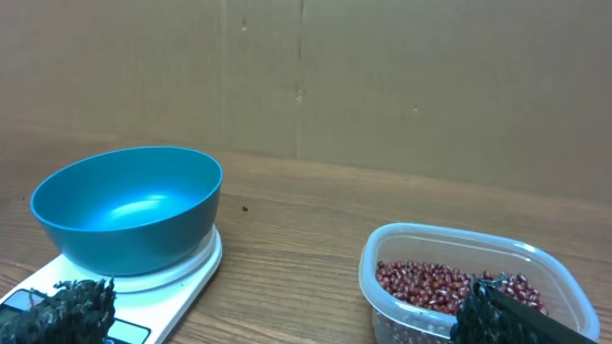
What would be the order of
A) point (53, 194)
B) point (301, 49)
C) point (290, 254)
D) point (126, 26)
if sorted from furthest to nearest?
point (126, 26) → point (301, 49) → point (290, 254) → point (53, 194)

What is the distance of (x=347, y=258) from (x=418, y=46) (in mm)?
333

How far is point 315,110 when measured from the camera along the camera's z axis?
61.1cm

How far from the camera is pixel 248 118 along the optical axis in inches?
25.41

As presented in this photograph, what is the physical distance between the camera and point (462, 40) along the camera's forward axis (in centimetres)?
52.0

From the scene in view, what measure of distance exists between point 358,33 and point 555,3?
10.12 inches

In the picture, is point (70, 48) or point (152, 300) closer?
point (152, 300)

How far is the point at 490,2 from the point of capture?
49.5 cm

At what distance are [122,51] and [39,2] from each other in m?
0.19

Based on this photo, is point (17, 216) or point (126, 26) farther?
point (126, 26)

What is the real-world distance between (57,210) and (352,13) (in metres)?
0.46

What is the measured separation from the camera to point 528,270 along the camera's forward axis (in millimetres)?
313

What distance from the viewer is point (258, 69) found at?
23.90 inches

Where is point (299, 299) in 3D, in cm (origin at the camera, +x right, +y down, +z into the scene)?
(-0.7, 12.2, 34.6)

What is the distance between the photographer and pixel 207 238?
0.35 meters

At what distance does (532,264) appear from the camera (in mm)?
311

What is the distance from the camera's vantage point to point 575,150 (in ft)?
1.77

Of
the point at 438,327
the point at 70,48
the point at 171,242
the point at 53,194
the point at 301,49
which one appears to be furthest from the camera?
the point at 70,48

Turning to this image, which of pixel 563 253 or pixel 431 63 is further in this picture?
pixel 431 63

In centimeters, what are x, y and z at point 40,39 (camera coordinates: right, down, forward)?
(-53.0, -26.5, 68.8)

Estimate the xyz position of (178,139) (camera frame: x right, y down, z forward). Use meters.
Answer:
(-0.251, -0.064, 0.697)

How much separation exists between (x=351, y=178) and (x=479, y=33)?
0.28m

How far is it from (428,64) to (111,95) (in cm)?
58.9
